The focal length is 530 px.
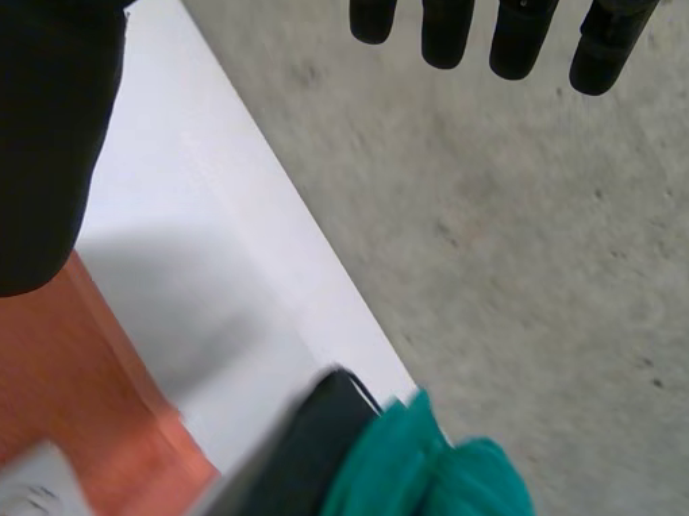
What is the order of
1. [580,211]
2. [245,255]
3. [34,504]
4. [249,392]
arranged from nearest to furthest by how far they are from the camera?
[34,504]
[249,392]
[245,255]
[580,211]

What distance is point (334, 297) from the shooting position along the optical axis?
48.7cm

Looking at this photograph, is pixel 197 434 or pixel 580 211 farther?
pixel 580 211

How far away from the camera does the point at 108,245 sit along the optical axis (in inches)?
10.20

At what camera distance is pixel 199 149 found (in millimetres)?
401

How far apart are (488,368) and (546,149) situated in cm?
22.3

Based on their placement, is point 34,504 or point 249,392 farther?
point 249,392

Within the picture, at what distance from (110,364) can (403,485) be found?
14.4 cm

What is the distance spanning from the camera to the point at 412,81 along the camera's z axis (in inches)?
19.90

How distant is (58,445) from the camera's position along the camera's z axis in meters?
0.185

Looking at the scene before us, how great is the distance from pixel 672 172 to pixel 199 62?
0.442 m

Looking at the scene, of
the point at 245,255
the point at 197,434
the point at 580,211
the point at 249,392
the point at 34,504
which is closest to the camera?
the point at 34,504

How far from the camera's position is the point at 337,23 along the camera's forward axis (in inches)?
20.19

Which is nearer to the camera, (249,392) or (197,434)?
(197,434)

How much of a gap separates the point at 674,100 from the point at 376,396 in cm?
36.2

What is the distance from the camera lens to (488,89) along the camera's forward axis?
490 millimetres

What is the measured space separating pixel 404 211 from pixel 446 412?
217 mm

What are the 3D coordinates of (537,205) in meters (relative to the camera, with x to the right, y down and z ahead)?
(0.181, -0.049, 0.499)

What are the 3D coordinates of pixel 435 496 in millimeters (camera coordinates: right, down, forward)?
(42, 110, 245)

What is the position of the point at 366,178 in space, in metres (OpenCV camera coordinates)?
(0.022, -0.079, 0.535)

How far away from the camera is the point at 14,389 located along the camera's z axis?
0.182 meters

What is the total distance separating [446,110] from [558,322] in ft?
0.760

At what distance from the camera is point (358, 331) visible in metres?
0.496
